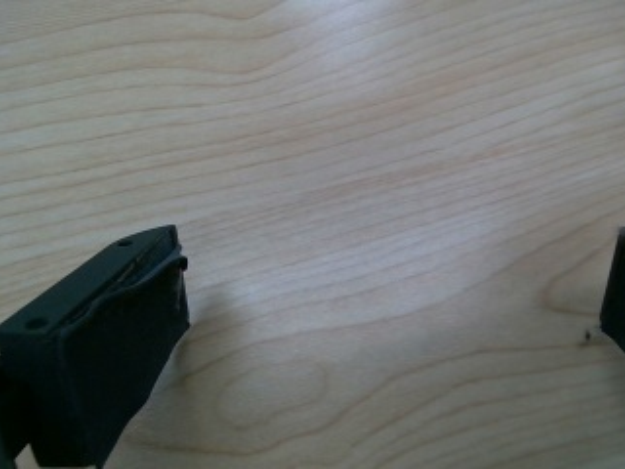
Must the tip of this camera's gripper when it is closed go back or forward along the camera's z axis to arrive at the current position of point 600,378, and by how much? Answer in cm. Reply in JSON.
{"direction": "back", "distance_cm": 2.0}

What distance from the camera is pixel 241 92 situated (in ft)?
0.438

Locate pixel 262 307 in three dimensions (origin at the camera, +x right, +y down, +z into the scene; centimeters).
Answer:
(-1.2, 1.8, 10.4)

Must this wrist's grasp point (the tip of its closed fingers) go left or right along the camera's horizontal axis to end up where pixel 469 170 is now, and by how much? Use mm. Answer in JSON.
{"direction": "right", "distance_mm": 24}

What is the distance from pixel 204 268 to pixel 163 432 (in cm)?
3.8

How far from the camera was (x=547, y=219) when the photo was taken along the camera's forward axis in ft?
0.355

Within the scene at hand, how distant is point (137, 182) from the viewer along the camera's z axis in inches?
4.79

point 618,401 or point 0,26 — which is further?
point 0,26

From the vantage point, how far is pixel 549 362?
93mm

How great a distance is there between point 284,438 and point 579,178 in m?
0.103

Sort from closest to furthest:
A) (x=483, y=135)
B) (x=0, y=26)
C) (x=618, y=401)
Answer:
(x=618, y=401) < (x=483, y=135) < (x=0, y=26)

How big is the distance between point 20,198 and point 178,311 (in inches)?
2.67

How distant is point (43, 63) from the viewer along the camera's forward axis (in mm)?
144

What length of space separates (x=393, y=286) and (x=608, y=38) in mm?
118

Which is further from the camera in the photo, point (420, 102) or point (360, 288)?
point (420, 102)

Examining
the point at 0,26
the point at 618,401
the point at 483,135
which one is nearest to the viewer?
the point at 618,401

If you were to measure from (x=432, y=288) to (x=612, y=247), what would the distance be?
49mm

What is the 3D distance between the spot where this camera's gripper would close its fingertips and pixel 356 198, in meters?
0.019

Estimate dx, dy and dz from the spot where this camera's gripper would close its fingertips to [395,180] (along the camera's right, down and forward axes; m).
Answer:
(0.003, -0.021, 0.005)

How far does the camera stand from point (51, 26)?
0.151 m

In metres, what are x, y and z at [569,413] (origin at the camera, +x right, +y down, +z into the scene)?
(0.057, 0.039, 0.088)

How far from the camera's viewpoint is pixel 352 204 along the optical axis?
0.114m

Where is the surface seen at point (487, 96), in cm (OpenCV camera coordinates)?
(5.5, -4.3, 12.8)

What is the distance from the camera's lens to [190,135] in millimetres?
127

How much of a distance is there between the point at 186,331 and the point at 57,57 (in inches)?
4.18

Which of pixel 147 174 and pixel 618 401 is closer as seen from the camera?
pixel 618 401

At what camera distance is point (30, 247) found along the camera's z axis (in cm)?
11.5
